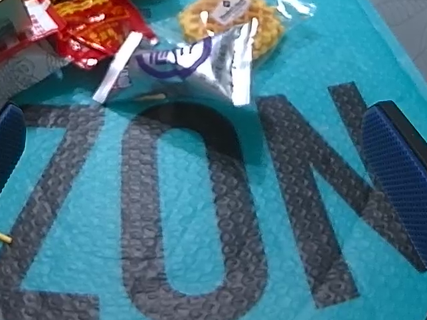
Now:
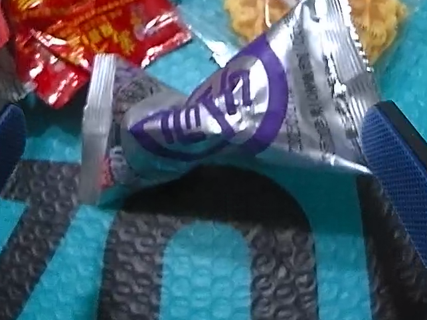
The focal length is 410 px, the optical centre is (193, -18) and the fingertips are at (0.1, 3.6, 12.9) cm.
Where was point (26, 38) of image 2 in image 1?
[63, 32]
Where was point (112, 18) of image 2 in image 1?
[113, 26]
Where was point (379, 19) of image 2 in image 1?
[267, 30]
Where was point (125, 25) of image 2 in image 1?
[119, 31]
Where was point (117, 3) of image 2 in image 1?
[115, 18]
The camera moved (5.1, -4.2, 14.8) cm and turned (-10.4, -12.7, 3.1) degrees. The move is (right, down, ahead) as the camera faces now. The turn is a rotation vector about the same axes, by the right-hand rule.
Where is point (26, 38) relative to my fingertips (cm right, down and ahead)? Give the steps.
Same point in image 1: (63, 32)
Lens distortion: large, but it mostly cancels out here
With the camera's turn undone = (63, 32) rotated by (10.4, 12.7, -3.1) degrees = (159, -39)
Parallax in x = 159 − 26 = 133 px
Pixels from centre = 159 − 193 = -34 px
Depth = (focal length × move right − pixels from centre × move ahead) / parallax = (410 × 5.1 − (-34) × 14.8) / 133 = (2091 − (-503.2)) / 133 = 2594.2 / 133 = 19.5 cm
Right of the camera ≈ -8.5 cm
Down from the camera ≈ 2.9 cm
From the fingertips = (right, down, depth) − fingertips = (-8.5, 2.9, 19.5) − (0.1, 3.6, 12.9) = (-8.6, -0.7, 6.6) cm
Between the fingers? no
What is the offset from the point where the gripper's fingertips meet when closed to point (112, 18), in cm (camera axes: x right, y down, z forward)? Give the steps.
Same point in image 1: (113, 26)
Lens distortion: small
With the camera's turn undone = (113, 26) rotated by (10.4, 12.7, -3.1) degrees = (206, -47)
Parallax in x = 206 − 112 = 94 px
Pixels from centre = 206 − 193 = 13 px
Depth = (focal length × move right − pixels from centre × move ahead) / parallax = (410 × 5.1 − 13 × 14.8) / 94 = (2091 − 192.4) / 94 = 1898.6 / 94 = 20.2 cm
Right of the camera = (x − centre x) × depth / focal length = (112 − 193) × 20.2 / 410 = -4.0 cm
Down from the camera = (y − centre y) × depth / focal length = (18 − (-18)) × 20.2 / 410 = 1.8 cm
From the fingertips = (right, down, depth) − fingertips = (-4.0, 1.8, 20.2) − (0.1, 3.6, 12.9) = (-4.1, -1.8, 7.3) cm
Between the fingers? no
